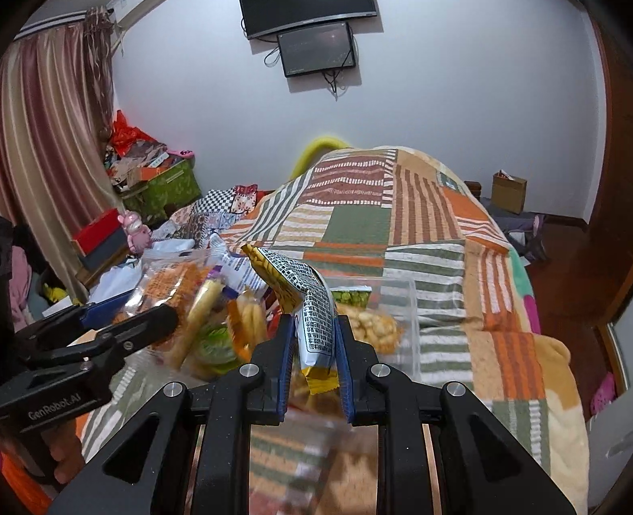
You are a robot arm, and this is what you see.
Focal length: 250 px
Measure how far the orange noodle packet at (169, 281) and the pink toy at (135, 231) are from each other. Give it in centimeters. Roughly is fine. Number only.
101
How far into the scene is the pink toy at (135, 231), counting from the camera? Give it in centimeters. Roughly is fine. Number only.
87
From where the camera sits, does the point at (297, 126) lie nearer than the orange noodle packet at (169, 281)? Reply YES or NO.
NO
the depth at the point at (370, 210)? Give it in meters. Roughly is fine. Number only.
0.45
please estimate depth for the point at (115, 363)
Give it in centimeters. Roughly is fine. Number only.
8
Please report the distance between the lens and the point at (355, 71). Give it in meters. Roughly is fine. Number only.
1.08
